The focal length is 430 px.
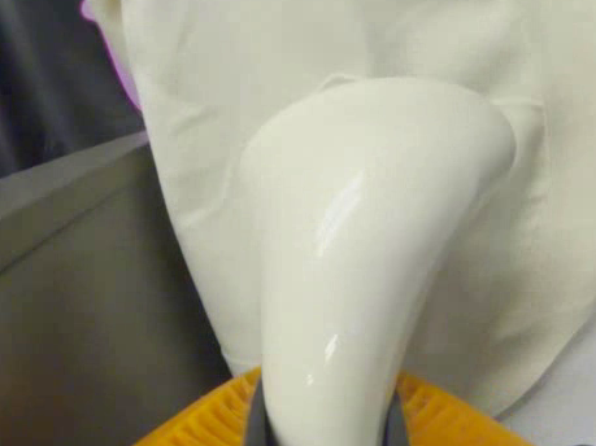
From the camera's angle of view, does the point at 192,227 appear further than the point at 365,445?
Yes

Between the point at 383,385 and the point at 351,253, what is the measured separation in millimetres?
44

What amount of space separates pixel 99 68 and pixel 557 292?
65.9cm

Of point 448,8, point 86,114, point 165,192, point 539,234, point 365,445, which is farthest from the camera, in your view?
point 86,114

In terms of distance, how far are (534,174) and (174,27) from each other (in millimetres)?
180

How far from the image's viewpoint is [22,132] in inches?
23.04

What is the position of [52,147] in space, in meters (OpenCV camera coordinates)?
(-0.416, -0.137, 0.622)

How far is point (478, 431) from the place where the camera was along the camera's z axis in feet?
0.302

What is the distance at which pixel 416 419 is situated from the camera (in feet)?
0.336

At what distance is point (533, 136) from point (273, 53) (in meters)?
0.119

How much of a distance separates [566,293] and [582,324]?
2.4 centimetres

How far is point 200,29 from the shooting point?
0.168 m

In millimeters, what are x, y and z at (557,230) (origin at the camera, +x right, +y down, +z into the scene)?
(116, 6, 167)

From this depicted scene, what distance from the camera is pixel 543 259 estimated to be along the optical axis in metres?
0.171

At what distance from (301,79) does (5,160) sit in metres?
0.646

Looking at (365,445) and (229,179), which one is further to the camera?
(229,179)

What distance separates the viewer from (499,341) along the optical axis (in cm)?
18.4

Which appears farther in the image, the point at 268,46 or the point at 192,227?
the point at 192,227

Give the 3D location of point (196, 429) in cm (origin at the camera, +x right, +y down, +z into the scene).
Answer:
(-2.9, 6.5, 10.1)

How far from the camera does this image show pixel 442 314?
0.616 feet

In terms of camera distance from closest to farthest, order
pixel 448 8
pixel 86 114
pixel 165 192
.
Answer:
1. pixel 448 8
2. pixel 165 192
3. pixel 86 114

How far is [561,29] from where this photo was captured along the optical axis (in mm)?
141

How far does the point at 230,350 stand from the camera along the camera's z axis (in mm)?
224
